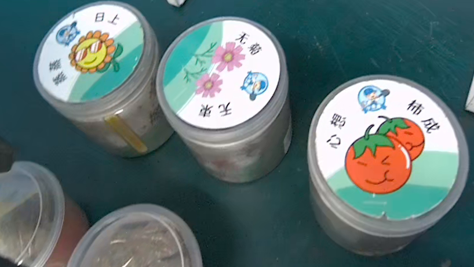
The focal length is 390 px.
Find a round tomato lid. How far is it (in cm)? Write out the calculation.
Pixel: (389, 155)
Endpoints: (314, 148), (462, 148)
Size in the image = 462 - 314 = 148 px
Physical size ≈ 8.0 cm
Depth = focal length * physical size / size in the image = 390 * 8.0 / 148 = 21.1 cm
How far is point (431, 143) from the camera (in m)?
0.22
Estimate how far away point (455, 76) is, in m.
0.33
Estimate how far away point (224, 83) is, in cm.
25.4
